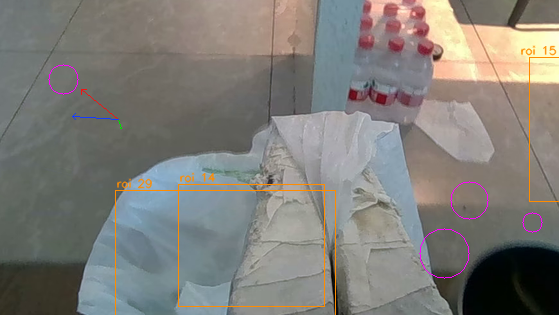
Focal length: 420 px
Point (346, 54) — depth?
17 inches
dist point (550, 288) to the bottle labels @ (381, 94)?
21 inches
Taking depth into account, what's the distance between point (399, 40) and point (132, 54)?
28 inches
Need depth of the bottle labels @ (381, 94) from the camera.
37 inches
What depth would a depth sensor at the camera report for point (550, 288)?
20 inches
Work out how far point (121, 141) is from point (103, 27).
19 inches
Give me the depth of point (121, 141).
38 inches
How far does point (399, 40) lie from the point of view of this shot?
35 inches
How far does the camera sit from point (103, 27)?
49 inches
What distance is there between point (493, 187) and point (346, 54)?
26 inches
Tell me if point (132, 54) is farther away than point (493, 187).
Yes
